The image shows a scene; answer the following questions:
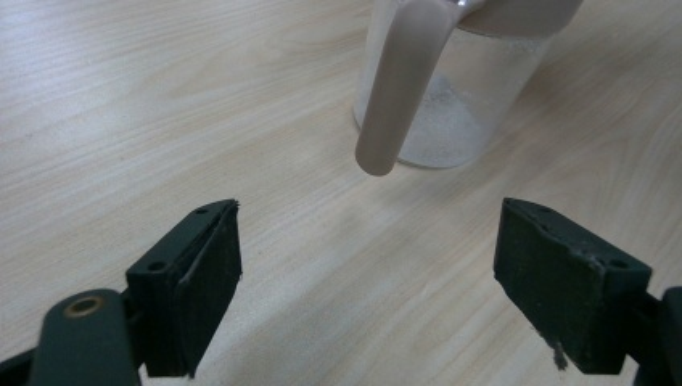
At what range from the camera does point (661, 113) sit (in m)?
0.247

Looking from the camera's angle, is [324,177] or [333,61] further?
[333,61]

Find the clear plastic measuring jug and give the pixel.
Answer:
[451,89]

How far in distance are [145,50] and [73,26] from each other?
2.00 inches

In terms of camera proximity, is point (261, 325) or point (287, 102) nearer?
point (261, 325)

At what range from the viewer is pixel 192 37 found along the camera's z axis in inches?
8.94

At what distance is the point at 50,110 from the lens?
17.5 centimetres

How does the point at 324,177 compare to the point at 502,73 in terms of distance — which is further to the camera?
the point at 324,177

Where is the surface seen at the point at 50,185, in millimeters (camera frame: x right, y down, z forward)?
(-126, -3, 151)

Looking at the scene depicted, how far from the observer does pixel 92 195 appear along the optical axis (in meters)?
0.151

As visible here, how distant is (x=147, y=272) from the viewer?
0.199 feet

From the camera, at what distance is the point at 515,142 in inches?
8.19

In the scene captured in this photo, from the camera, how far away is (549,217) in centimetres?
8.2

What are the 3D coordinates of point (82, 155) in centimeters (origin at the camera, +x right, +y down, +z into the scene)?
(-12.1, -1.8, 16.2)

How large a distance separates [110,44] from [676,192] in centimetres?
34.8

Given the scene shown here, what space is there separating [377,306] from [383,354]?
1.8 centimetres

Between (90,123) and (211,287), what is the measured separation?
14.8 centimetres

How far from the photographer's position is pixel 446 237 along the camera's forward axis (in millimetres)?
163
